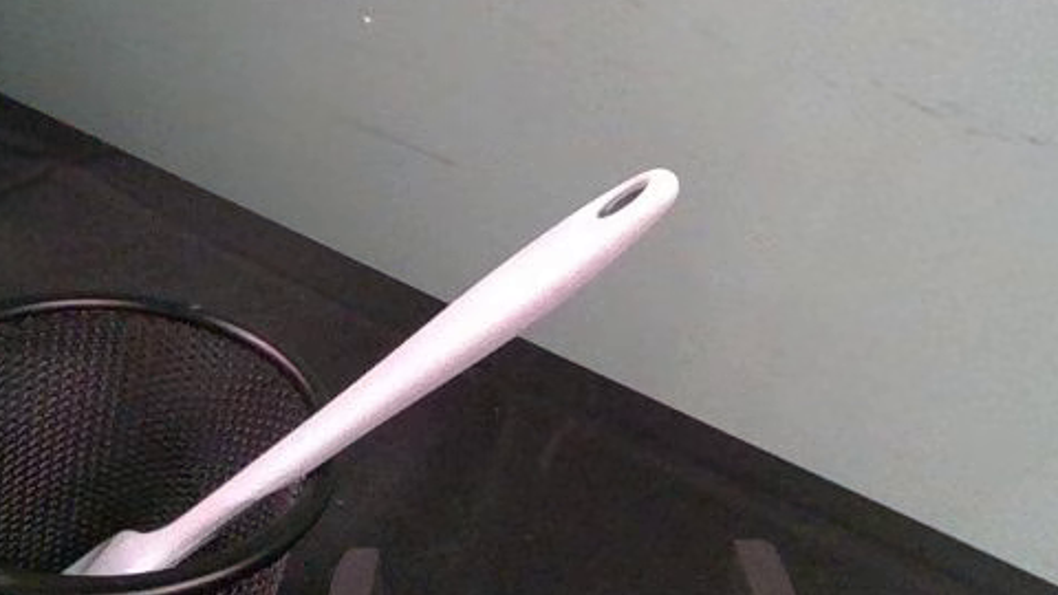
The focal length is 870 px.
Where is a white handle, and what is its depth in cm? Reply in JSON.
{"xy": [545, 274], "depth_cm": 15.9}
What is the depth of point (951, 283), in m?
0.682
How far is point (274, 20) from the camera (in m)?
0.769
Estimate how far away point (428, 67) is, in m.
0.740
